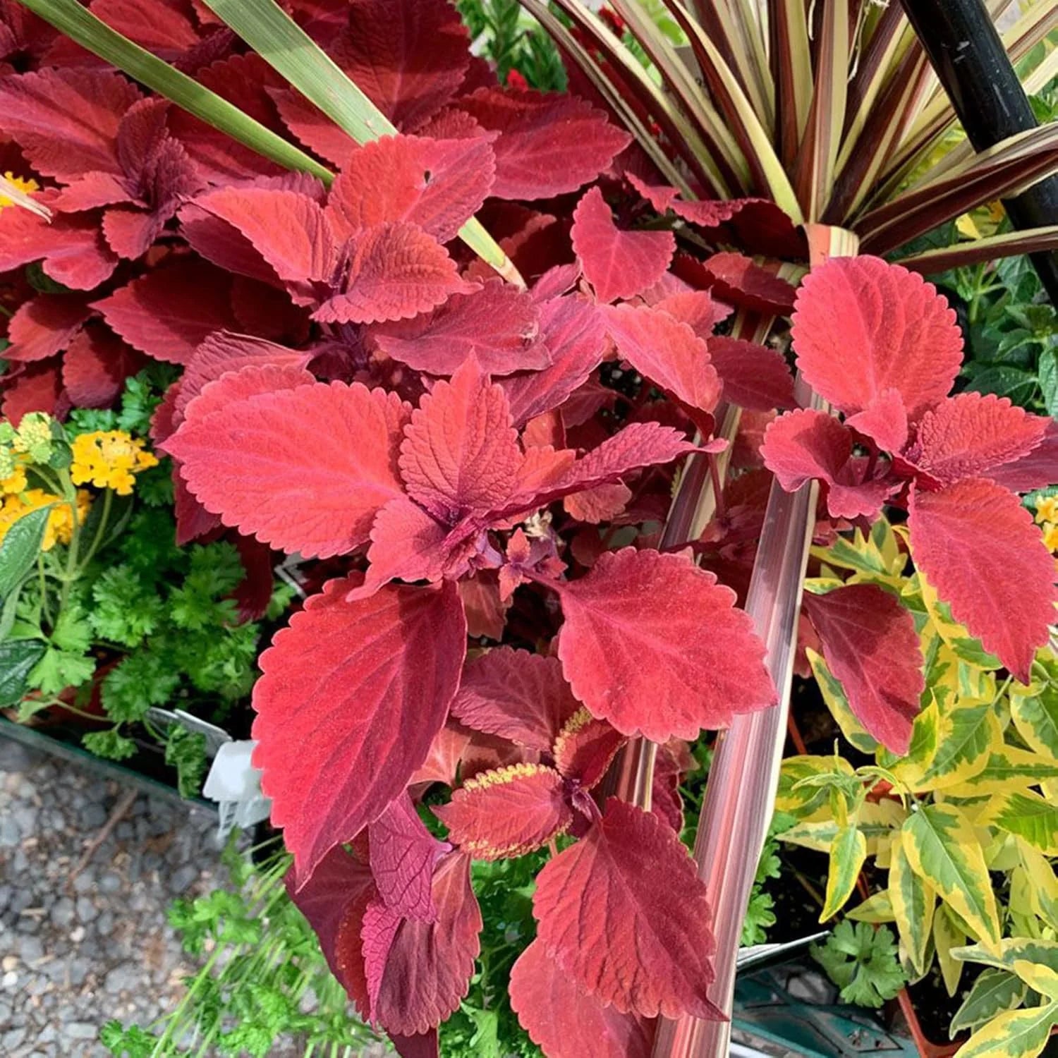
1. I'm trying to figure out if the white plastic plant tag located at column 236, row 787 or the red coleus leaf located at column 351, row 708 is closer to the camera. Which?
the red coleus leaf
2. open gripper how much for the white plastic plant tag located at column 236, row 787?
2.5 cm
3. the red coleus leaf located at column 351, row 708 how wide
5.6 cm
